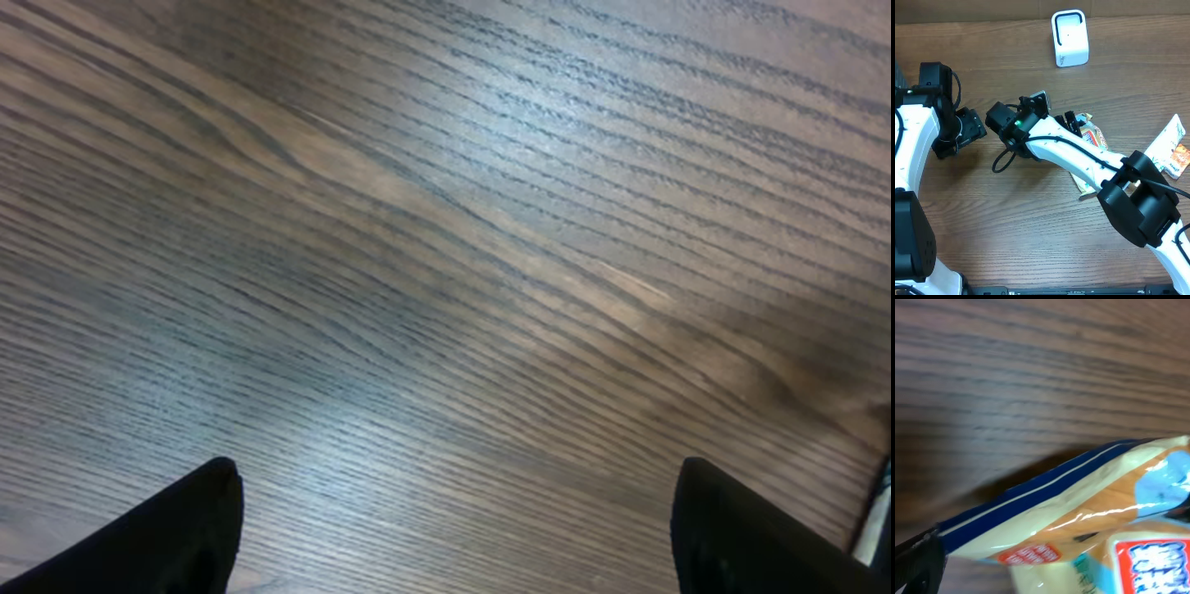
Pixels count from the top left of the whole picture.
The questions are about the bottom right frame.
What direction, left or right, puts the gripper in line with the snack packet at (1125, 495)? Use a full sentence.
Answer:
For alignment with the snack packet at (1125, 495), the direction of travel is right.
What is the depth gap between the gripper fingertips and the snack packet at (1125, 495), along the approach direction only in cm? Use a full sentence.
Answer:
Along the gripper's pointing direction, the snack packet at (1125, 495) lies ahead of the fingertips by 2.5 cm.
